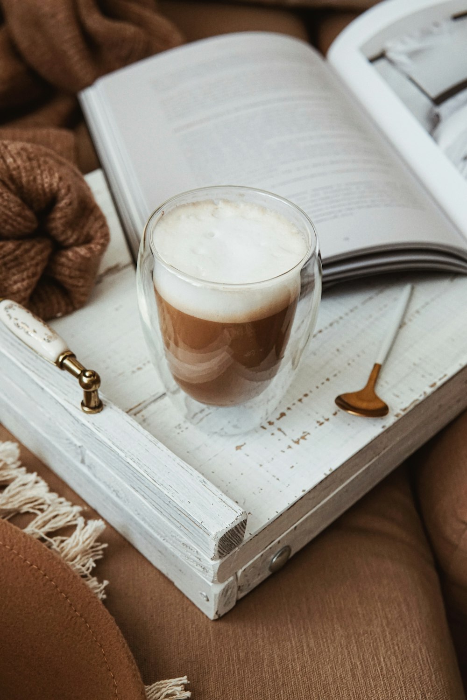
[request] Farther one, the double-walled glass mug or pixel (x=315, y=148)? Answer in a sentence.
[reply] That would be pixel (x=315, y=148).
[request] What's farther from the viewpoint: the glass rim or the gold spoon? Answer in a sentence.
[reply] It's the gold spoon.
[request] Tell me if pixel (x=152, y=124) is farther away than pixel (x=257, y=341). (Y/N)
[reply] Y
